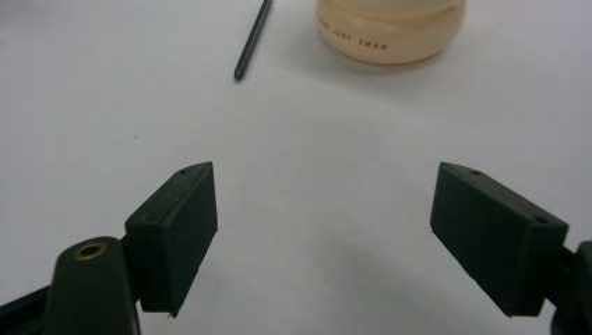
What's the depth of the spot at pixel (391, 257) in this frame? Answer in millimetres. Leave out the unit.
140
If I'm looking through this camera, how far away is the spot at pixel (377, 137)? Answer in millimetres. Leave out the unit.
178
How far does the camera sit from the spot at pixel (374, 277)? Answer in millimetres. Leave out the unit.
136
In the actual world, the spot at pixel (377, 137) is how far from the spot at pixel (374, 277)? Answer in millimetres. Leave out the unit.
80
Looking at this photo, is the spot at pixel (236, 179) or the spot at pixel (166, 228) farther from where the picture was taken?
spot at pixel (236, 179)
